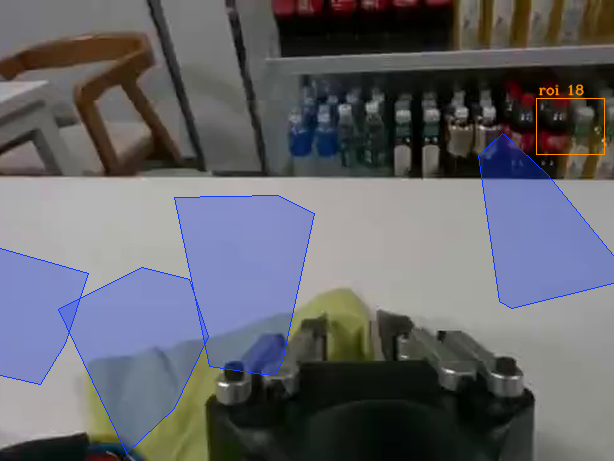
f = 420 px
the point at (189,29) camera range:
168.5 centimeters.
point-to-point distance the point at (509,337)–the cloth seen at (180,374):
17.5 centimeters.
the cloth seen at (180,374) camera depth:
22.4 centimeters.
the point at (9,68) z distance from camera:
151.1 centimeters.
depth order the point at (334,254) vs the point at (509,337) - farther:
The point at (334,254).
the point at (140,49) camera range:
135.2 centimeters.
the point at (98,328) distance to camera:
26.4 centimeters.
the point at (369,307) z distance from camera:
24.1 centimeters.
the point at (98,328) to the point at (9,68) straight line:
164.5 centimeters.
